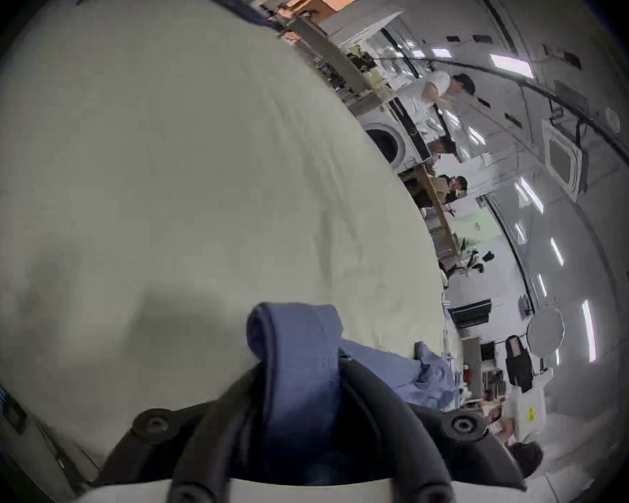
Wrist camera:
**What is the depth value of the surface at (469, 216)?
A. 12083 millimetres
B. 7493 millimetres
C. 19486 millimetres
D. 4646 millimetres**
D

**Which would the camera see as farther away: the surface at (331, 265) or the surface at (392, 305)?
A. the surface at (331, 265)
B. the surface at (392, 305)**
B

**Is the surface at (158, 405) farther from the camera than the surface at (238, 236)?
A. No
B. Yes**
A

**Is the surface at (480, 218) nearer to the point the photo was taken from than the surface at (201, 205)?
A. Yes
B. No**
B

